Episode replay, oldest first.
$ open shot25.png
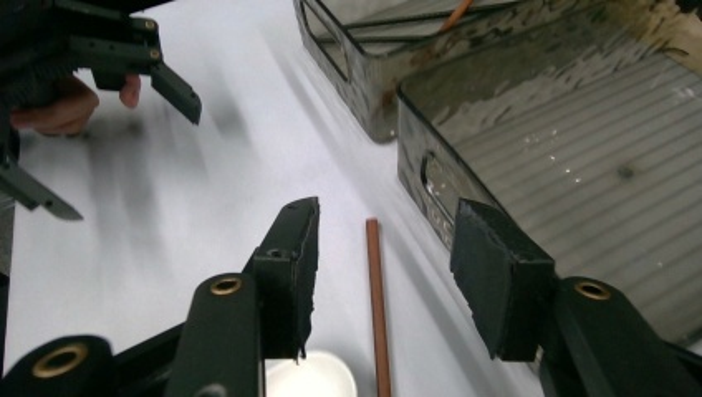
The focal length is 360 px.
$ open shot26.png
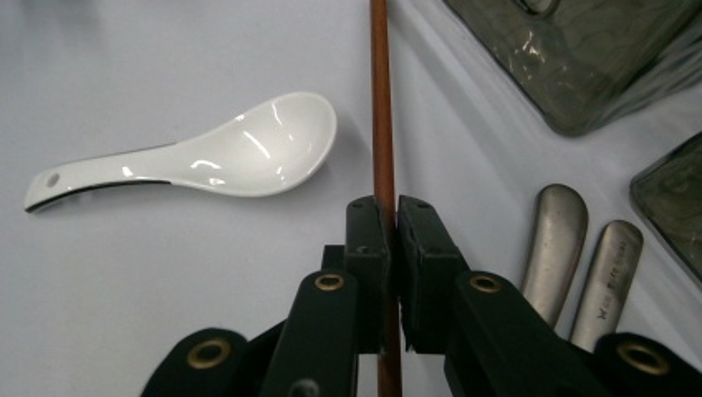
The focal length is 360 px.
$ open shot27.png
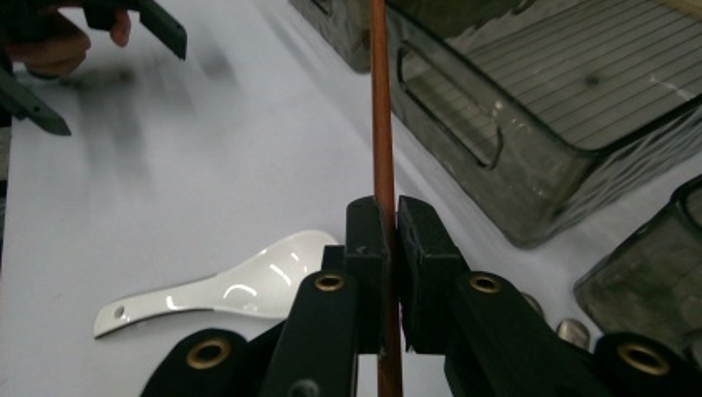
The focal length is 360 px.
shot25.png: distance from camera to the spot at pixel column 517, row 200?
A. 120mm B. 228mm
B
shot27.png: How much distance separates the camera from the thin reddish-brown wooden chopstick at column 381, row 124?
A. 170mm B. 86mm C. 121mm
C
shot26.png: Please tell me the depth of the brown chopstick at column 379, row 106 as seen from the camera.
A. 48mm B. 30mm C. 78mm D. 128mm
D
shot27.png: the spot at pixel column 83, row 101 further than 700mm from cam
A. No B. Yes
A
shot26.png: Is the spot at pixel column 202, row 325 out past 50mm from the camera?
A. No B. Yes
B
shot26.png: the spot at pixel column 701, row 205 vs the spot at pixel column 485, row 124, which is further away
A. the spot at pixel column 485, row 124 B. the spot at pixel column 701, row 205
A
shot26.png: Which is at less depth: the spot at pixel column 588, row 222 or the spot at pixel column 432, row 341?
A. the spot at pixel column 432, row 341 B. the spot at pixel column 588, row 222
A
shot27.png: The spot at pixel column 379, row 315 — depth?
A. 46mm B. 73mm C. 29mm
B
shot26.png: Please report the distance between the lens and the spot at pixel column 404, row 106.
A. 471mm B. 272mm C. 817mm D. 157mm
D
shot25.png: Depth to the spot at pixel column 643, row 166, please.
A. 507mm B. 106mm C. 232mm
C
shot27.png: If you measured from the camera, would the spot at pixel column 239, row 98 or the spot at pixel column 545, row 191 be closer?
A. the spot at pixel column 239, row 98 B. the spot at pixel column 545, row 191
B
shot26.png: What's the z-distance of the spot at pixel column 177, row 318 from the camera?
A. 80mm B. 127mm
B
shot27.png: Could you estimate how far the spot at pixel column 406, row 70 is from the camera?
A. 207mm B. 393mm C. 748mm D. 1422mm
A
